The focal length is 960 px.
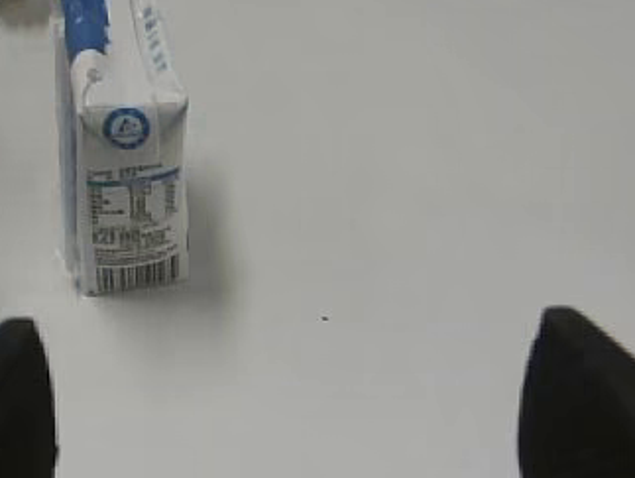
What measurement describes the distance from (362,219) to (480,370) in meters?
0.079

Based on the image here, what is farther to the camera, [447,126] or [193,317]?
[447,126]

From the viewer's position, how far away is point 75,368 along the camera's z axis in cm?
34.5

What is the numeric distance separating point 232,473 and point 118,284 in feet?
0.269

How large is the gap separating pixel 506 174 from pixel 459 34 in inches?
3.50

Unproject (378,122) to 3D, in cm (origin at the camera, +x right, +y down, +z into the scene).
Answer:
(2.8, -5.3, 43.5)

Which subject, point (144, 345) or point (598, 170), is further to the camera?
point (598, 170)

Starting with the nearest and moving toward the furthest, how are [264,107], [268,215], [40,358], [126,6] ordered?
1. [40,358]
2. [126,6]
3. [268,215]
4. [264,107]

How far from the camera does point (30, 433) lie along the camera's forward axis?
0.110 metres

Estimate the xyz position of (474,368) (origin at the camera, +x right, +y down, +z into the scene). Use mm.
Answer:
(59, 49, 367)

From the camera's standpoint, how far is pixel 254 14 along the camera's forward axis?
46.5 cm

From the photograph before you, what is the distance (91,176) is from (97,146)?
0.014 metres

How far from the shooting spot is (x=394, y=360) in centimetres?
36.4

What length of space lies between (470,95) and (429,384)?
0.156 m

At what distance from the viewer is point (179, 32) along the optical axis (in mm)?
451

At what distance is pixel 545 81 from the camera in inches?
18.30

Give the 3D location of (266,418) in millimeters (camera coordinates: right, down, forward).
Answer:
(-18, 63, 344)

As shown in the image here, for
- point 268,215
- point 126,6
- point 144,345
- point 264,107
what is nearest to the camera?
point 126,6

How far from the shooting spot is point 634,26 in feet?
1.630

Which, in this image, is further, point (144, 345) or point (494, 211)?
point (494, 211)

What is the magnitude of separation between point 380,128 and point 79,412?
183mm

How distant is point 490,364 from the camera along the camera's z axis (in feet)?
1.211

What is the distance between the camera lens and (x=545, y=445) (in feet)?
0.377
